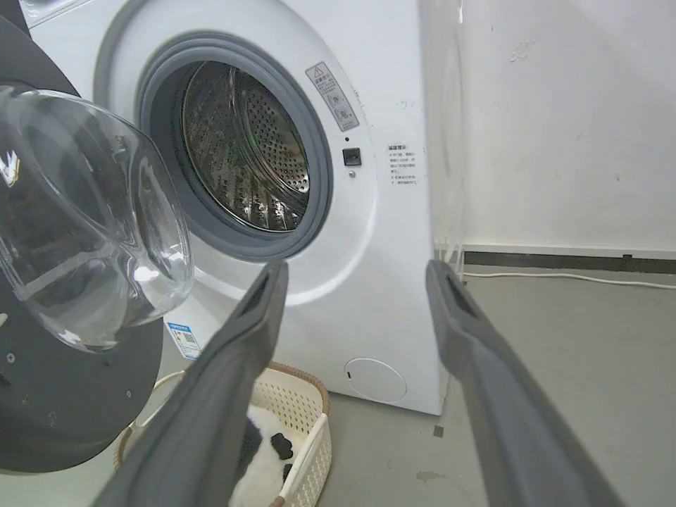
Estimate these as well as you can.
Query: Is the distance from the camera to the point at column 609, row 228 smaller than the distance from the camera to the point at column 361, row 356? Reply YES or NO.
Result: NO.
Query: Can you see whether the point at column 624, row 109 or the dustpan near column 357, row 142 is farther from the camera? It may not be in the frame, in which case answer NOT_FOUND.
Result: NOT_FOUND
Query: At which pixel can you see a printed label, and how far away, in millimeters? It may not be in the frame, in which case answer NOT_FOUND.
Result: column 403, row 165, 390 mm
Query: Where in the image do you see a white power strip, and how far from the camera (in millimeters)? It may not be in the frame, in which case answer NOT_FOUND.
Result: NOT_FOUND
